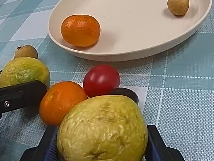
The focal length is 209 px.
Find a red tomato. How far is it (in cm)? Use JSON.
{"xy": [101, 79], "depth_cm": 18.8}
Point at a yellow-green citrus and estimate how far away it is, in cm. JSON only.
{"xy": [23, 72], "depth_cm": 20.0}
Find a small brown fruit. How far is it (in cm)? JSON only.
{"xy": [178, 3], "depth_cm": 23.9}
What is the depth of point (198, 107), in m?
0.17
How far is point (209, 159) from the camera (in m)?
0.14
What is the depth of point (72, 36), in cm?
24.1
